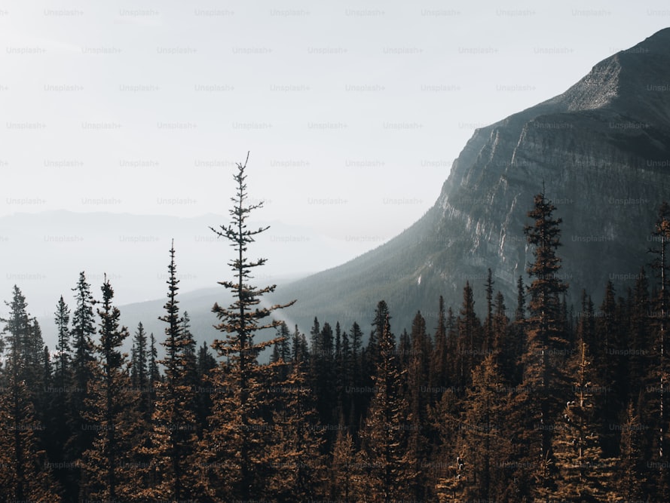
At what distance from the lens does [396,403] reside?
2706 centimetres

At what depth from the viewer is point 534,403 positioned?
3127cm

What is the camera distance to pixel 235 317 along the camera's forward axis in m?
21.9

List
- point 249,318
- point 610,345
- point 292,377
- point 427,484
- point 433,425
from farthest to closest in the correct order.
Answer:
point 610,345 → point 433,425 → point 427,484 → point 292,377 → point 249,318

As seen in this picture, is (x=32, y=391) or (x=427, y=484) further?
(x=32, y=391)

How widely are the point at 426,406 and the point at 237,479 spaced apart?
135 ft

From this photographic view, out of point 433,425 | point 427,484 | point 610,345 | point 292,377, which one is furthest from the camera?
point 610,345

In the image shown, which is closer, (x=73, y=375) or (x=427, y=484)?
(x=427, y=484)

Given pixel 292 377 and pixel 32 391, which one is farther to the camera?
pixel 32 391

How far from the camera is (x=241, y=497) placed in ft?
70.0

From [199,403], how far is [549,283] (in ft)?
192

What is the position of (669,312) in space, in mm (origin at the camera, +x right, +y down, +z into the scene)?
(22362, 4091, 30133)

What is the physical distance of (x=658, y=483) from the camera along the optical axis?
36.1 meters

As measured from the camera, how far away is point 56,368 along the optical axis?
64.5m

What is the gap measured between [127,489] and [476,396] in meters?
25.1

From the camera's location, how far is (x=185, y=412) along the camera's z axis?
24816mm

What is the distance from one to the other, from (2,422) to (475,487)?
109ft

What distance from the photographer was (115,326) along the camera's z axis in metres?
27.2

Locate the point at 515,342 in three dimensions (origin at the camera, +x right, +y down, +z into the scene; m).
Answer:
(28.91, 14.67, 71.98)

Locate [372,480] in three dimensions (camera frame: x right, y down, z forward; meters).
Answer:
(2.27, 13.83, 26.90)

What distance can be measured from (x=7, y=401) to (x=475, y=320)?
61.9 metres

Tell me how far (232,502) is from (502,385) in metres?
20.2

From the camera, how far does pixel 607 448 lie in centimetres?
4987
